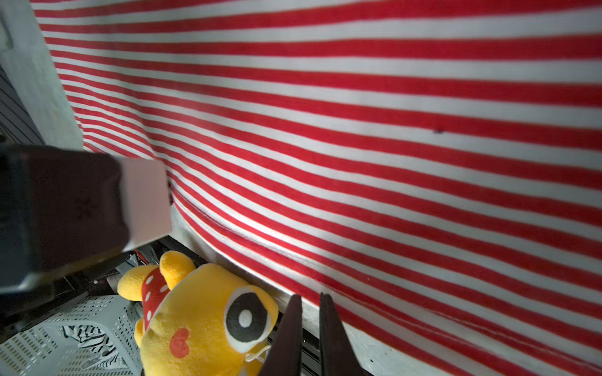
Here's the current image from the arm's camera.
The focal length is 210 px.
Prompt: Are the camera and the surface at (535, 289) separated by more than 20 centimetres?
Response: No

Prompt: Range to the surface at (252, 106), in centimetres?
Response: 9 centimetres

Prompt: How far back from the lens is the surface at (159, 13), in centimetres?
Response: 10 centimetres

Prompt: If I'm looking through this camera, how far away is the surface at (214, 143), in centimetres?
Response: 11 centimetres

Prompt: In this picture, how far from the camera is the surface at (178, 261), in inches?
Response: 8 inches

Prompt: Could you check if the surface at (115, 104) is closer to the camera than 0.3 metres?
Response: Yes

